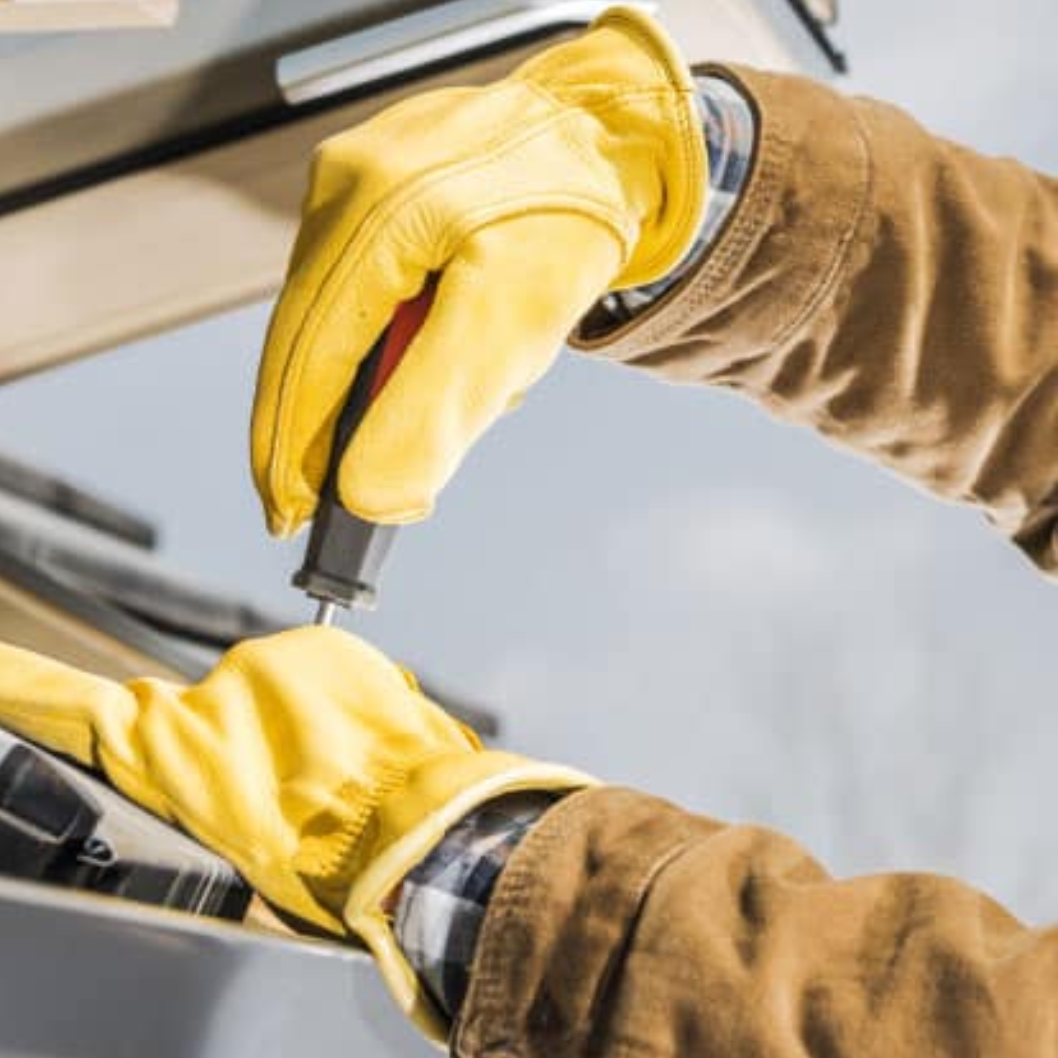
What depth does the camera see the jacket sleeve cuff @ column 558, row 941 at?
1: 41.9 cm
2: 19.9 cm
3: 88.0 cm
Answer: 3
Next: depth of the screwdriver @ column 333, row 522 minus depth of the glove cuff @ column 417, row 839.
1: 19.8 cm
2: 28.1 cm
Answer: 1
Which one is more distant from the lens: the spot at pixel column 614, row 60 or the spot at pixel column 885, row 939?
1: the spot at pixel column 885, row 939
2: the spot at pixel column 614, row 60
Answer: 2
what is distance of the yellow leather glove @ column 269, row 767 to the camera
1: 44.5 cm
2: 95.6 cm
Answer: 2
